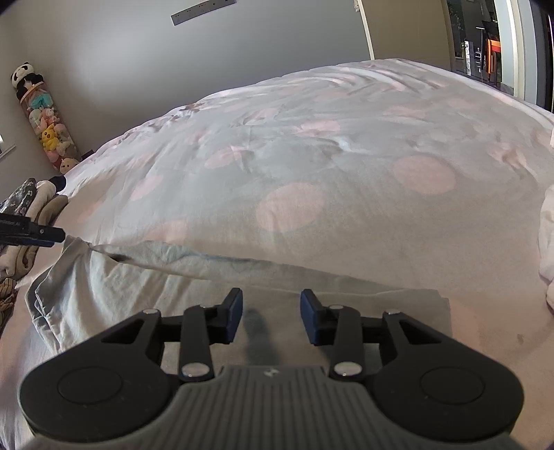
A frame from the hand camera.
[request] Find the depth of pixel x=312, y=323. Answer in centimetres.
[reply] 9.7
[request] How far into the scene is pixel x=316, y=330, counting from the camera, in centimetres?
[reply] 9.3
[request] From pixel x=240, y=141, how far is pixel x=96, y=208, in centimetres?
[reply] 32.3
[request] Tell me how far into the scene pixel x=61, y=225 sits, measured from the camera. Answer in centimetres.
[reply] 44.6
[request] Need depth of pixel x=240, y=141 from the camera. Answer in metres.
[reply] 0.433
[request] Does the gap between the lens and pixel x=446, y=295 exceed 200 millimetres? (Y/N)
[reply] N
